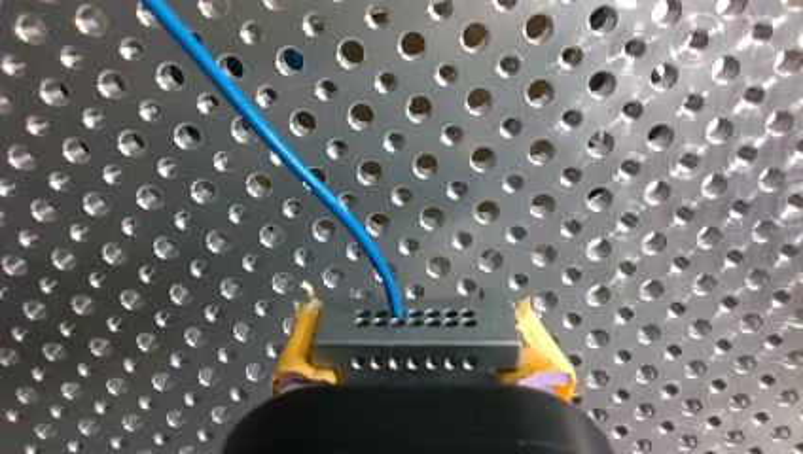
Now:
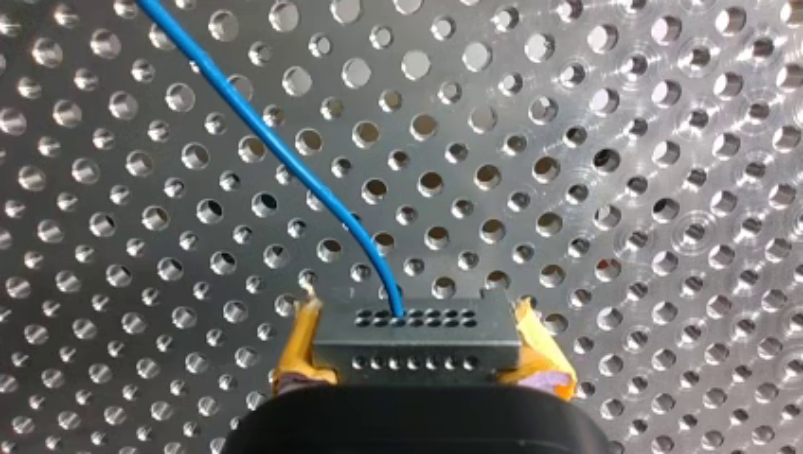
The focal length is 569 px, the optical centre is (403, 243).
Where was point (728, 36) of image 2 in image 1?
out of view
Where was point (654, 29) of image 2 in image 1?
out of view
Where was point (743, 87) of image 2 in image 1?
out of view
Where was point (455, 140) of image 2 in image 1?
out of view
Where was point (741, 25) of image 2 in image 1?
out of view
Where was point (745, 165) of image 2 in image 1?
out of view
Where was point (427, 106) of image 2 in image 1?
out of view
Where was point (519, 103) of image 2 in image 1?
out of view
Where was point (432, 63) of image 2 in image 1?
out of view
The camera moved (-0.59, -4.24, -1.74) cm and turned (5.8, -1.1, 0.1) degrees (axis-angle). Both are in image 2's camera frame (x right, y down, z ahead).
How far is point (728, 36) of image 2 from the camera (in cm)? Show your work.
In image 1: out of view, so can't triangulate
Depth ≈ 18.3 cm
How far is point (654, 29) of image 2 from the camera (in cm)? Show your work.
In image 1: out of view, so can't triangulate
Depth ≈ 18.3 cm
